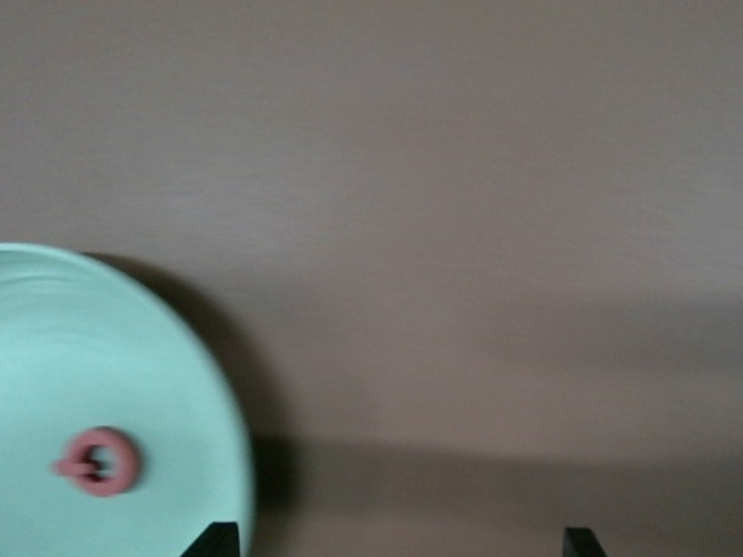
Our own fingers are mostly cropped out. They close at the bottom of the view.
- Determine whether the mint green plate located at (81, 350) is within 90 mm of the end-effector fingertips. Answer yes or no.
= no
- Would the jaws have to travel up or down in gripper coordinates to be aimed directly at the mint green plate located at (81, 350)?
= up
